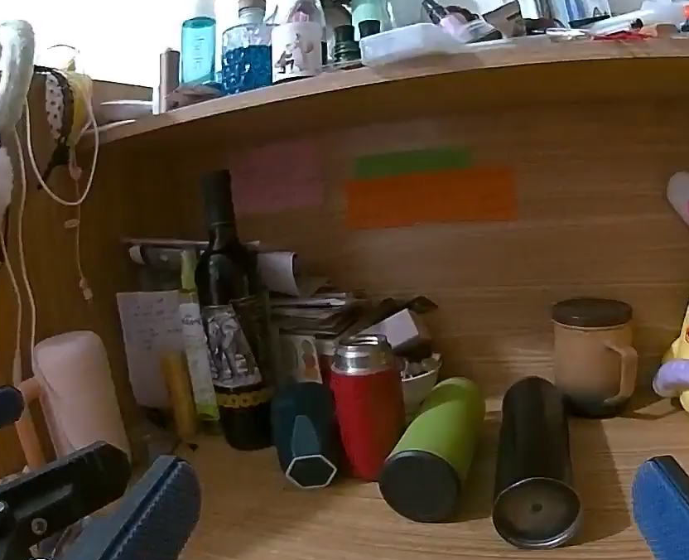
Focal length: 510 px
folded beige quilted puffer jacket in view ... N
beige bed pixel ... not in view
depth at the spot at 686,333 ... 43.0 cm
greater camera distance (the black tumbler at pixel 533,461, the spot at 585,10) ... the spot at 585,10
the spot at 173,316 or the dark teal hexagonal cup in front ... the dark teal hexagonal cup
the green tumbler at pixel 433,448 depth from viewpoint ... 36.7 cm
